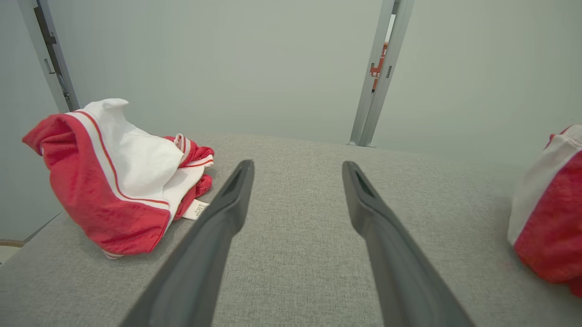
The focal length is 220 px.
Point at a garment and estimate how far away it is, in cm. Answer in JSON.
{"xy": [126, 173], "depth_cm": 22.5}
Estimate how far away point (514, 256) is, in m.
0.236
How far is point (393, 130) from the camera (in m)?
0.742
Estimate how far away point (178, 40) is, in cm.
64.2
